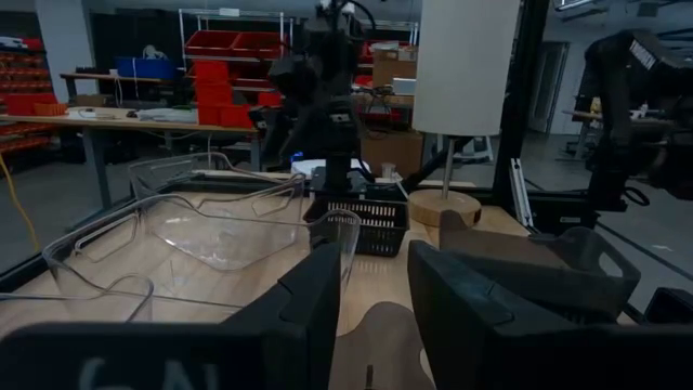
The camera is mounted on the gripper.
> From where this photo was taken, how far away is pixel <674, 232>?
121.7 in.
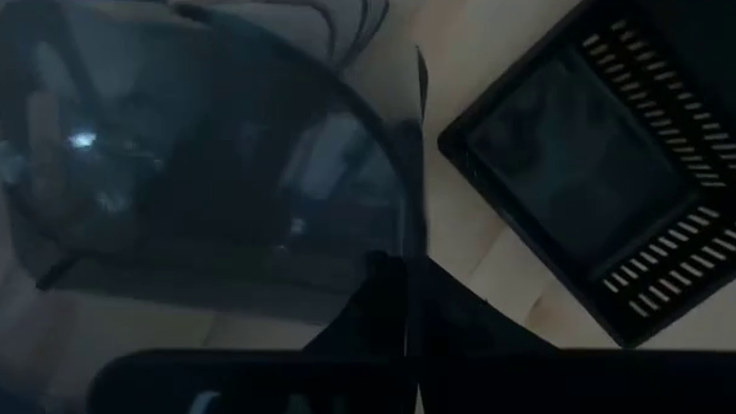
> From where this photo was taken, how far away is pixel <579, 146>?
10.0 in.
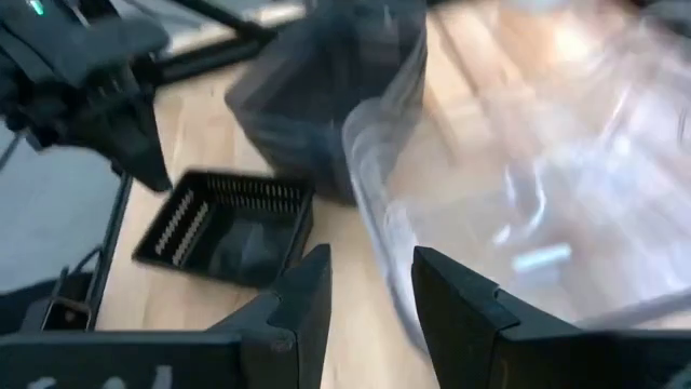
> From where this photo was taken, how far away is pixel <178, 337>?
1.3 in.
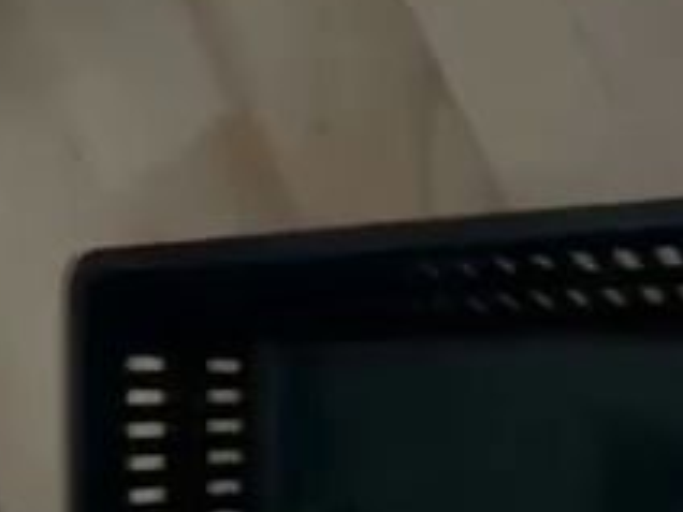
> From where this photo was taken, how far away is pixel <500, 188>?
10.3 in.
